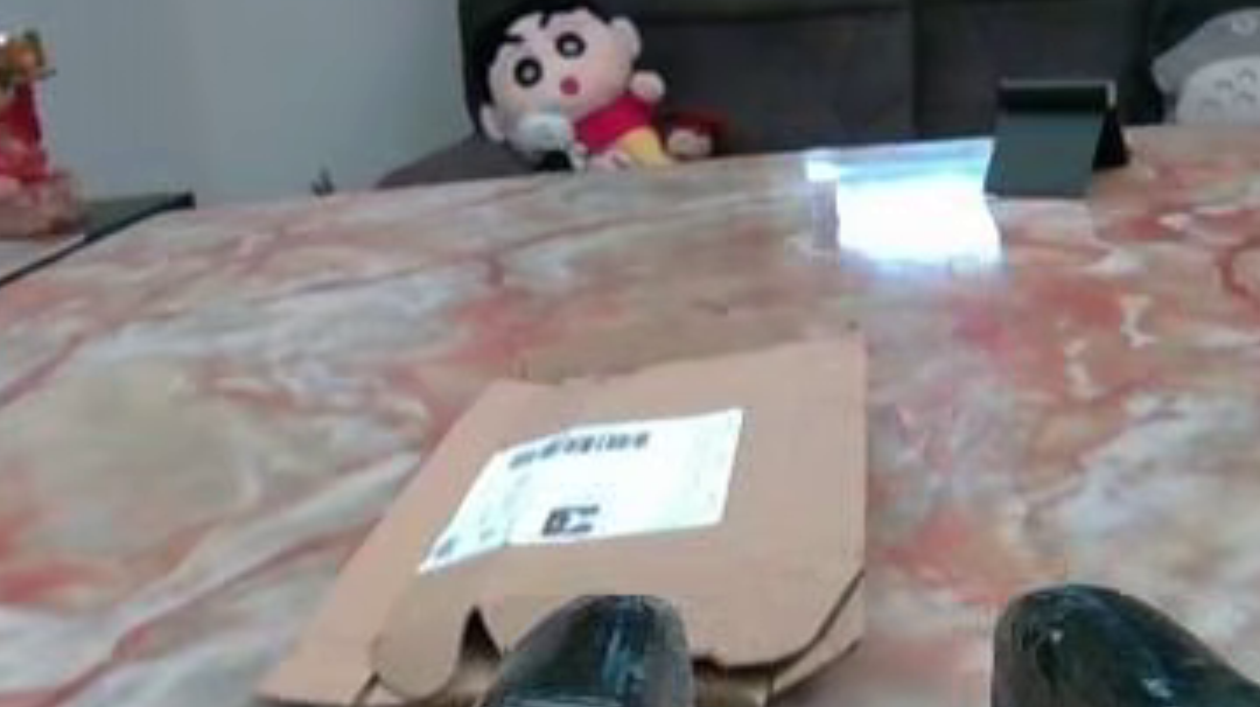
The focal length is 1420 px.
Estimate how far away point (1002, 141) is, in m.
0.936
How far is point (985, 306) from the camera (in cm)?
69.4
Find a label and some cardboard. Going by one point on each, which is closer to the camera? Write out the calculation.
Label: pixel (607, 477), depth ≈ 48.4 cm
Cardboard: pixel (414, 628), depth ≈ 40.4 cm
Depths: 40.4 < 48.4
Answer: cardboard
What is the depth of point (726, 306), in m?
0.741
